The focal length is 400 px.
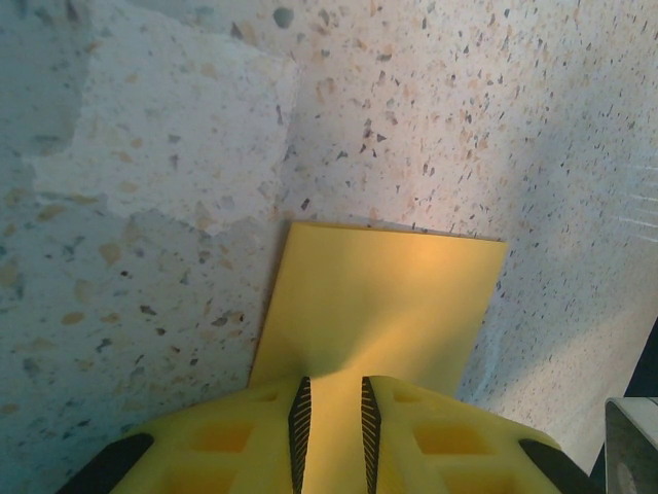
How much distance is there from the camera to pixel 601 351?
1.072 feet

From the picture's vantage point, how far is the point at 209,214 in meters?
0.065

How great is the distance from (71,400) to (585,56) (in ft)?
0.568

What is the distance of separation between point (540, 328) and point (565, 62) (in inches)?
4.96

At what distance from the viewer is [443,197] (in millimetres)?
107

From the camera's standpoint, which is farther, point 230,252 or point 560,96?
point 560,96

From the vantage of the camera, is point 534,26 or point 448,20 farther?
point 534,26

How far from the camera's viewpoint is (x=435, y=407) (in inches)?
2.84

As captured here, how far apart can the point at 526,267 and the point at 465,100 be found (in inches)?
3.49

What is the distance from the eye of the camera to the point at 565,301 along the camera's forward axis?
213 mm

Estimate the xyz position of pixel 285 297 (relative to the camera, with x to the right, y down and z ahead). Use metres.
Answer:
(-0.009, 0.010, 0.080)

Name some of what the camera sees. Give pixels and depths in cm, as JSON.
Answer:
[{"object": "paper", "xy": [391, 309], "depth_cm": 10.5}]

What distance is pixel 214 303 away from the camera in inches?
2.79

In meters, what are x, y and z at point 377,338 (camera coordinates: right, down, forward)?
(0.013, 0.024, 0.105)

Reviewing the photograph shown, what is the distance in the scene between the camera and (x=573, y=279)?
0.684 feet

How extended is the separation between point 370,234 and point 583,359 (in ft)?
0.913

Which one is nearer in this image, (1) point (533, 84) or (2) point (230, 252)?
(2) point (230, 252)

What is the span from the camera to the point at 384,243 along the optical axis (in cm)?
9.5
